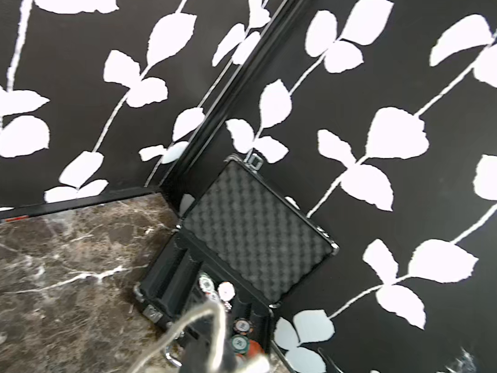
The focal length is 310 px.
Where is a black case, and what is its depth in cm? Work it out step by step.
Position in the image: (246, 238)
Endpoints: (177, 226), (281, 297)
Apparent span = √((281 - 177)² + (297 - 226)²) = 126 px
True span ≈ 29.4 cm
Distance = focal length × true span / apparent span = 310 × 29.4 / 126 = 72.3 cm
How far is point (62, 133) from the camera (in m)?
0.52
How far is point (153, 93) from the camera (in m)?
0.60
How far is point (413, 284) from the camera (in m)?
0.61
